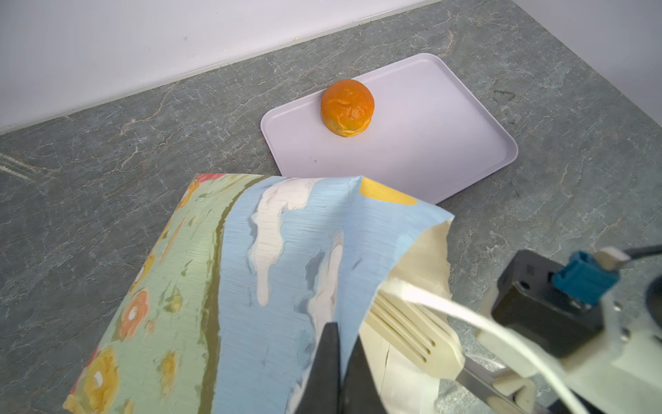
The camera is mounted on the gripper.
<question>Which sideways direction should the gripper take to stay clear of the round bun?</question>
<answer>Left</answer>
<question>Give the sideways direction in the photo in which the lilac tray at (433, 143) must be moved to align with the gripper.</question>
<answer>Left</answer>
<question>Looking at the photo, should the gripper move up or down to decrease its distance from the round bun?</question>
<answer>Up</answer>
